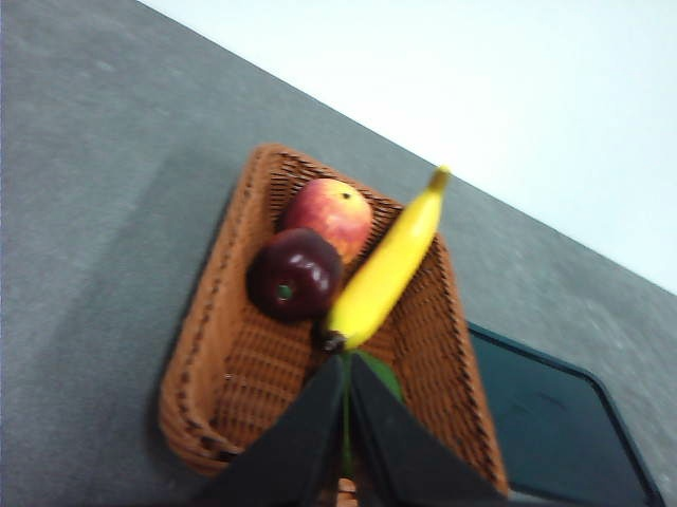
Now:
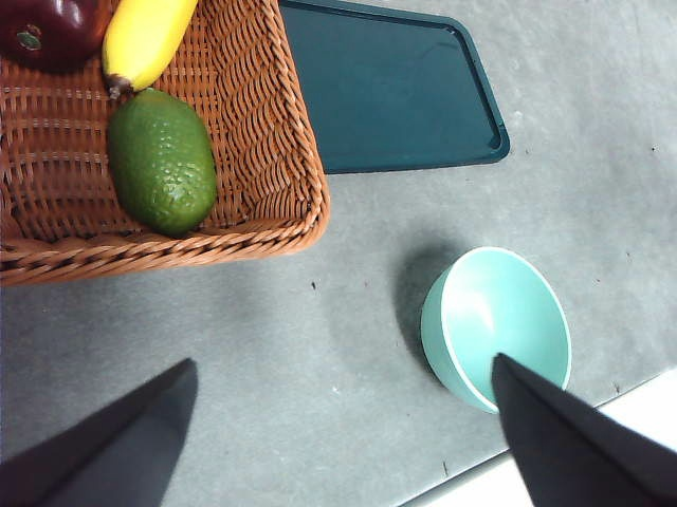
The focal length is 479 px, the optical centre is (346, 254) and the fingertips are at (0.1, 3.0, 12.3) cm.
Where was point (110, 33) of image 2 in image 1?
[340, 301]
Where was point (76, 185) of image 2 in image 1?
[269, 417]
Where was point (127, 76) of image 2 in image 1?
[345, 334]
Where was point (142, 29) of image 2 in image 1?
[363, 304]
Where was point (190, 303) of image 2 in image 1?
out of view
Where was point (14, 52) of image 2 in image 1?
[263, 298]
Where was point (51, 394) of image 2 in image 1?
out of view
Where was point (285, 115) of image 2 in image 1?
[465, 402]
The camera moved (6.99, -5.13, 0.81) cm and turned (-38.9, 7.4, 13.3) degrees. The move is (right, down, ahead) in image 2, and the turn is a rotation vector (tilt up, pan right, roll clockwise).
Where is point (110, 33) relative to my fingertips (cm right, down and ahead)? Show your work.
Same point in image 1: (340, 301)
Lens distortion: small
Without the rotation = (340, 301) rotated by (38.9, -7.4, -13.3) degrees = (237, -50)
Disparity in x = 237 - 110 = 127 px
Pixels from centre = 237 - 346 = -109 px
Depth = (focal length * move right - pixels from centre * move ahead) / disparity = (479 * 6.99 - (-109) * 0.81) / 127 = (3348.21 - (-88.29)) / 127 = 3436.5 / 127 = 27.1 cm
Right of the camera: about -13.2 cm
Down from the camera: about -12.4 cm
From the fingertips = (right, down, depth) - fingertips = (-13.2, -12.4, 27.1) - (0.1, 3.0, 12.3) = (-13.3, -15.4, 14.8) cm
Between the fingers? no
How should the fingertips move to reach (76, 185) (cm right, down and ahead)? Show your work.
Same point in image 1: (269, 417)
Lens distortion: small
Without the rotation = (269, 417) rotated by (38.9, -7.4, -13.3) degrees = (204, 103)
Disparity in x = 204 - 76 = 128 px
Pixels from centre = 204 - 346 = -142 px
Depth = (focal length * move right - pixels from centre * move ahead) / disparity = (479 * 6.99 - (-142) * 0.81) / 128 = (3348.21 - (-115.02)) / 128 = 3463.23 / 128 = 27.1 cm
Right of the camera = (x - centre x) * depth / focal length = (76 - 346) * 27.1 / 479 = -15.3 cm
Down from the camera = (y - centre y) * depth / focal length = (185 - 254) * 27.1 / 479 = -3.9 cm
From the fingertips = (right, down, depth) - fingertips = (-15.3, -3.9, 27.1) - (0.1, 3.0, 12.3) = (-15.4, -6.9, 14.8) cm
Between the fingers? no
